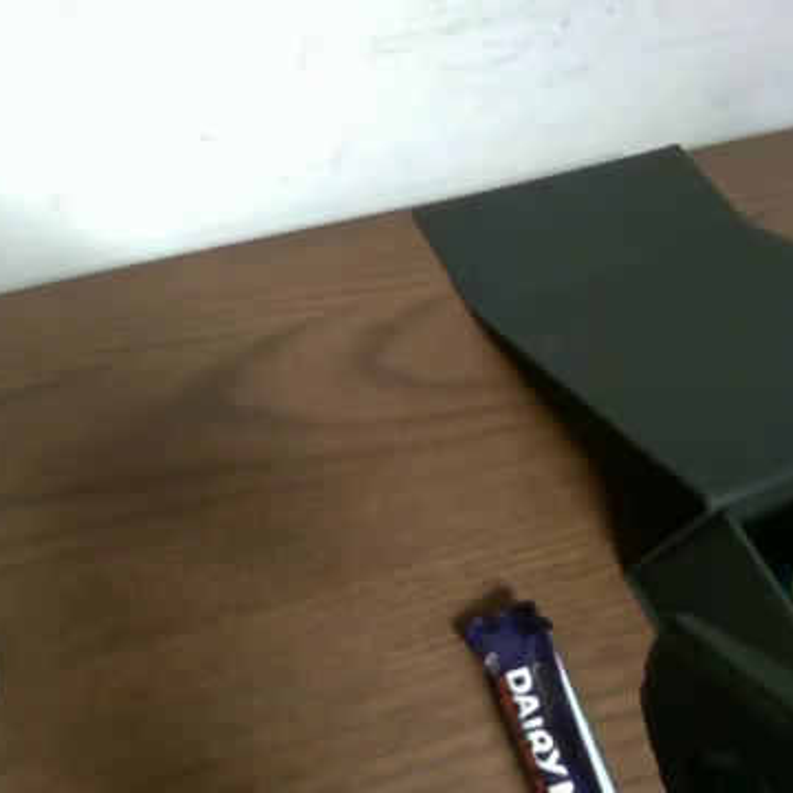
### If the gripper's shell got scuffed by the blue Cadbury Dairy Milk bar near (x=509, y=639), which side, right or left in the camera's view, would the scuff most likely be on?
right

### To separate the blue Cadbury Dairy Milk bar from the gripper, is it good advice to move the blue Cadbury Dairy Milk bar toward the camera image's right?
yes

